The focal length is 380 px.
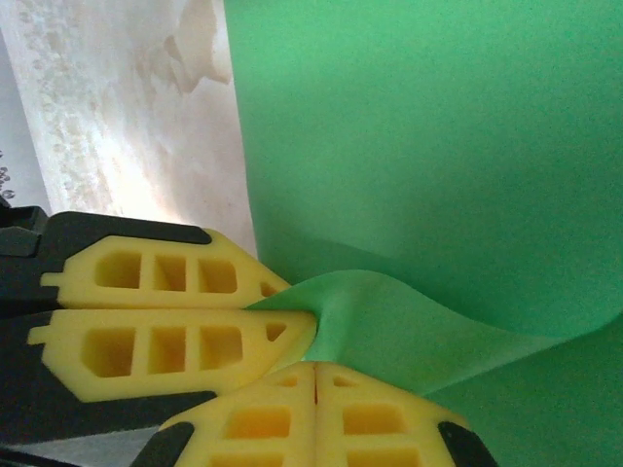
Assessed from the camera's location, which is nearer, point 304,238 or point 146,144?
point 304,238

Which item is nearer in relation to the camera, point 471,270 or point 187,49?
point 471,270

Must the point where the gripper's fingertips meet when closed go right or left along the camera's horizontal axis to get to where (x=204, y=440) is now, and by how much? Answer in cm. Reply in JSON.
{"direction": "left", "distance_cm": 1.7}

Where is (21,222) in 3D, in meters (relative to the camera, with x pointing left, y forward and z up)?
(0.093, 0.121, 0.005)

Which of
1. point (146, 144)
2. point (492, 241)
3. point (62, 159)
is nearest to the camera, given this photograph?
point (492, 241)

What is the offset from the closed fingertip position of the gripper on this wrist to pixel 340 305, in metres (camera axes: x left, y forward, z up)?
(-0.007, 0.004, 0.018)

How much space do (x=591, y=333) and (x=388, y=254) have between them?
3.9 cm

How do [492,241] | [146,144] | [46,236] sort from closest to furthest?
[492,241]
[46,236]
[146,144]

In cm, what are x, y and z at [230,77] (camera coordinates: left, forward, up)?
(2.4, 11.5, 4.8)

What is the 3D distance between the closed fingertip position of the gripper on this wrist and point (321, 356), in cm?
1.1

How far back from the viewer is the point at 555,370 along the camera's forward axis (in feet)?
0.208

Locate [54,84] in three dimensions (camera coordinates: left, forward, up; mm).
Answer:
(209, 309, 125)

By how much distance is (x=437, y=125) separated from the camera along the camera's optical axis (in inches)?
2.70

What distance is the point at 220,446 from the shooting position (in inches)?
2.29

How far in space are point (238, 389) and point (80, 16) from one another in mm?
237

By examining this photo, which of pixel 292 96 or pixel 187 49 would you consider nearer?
pixel 292 96

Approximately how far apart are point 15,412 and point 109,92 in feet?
0.611

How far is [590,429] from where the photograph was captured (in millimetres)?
62

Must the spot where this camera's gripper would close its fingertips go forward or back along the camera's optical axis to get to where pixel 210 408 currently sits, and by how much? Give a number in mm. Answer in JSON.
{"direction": "back", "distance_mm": 24}

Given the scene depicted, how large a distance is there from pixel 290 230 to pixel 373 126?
0.139 ft

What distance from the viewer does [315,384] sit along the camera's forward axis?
78 mm

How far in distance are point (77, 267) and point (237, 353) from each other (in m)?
0.043

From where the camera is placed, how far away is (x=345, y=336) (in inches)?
3.78

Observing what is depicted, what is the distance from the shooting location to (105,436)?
71mm

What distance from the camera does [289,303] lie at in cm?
10.1

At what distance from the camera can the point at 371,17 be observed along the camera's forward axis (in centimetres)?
7.3
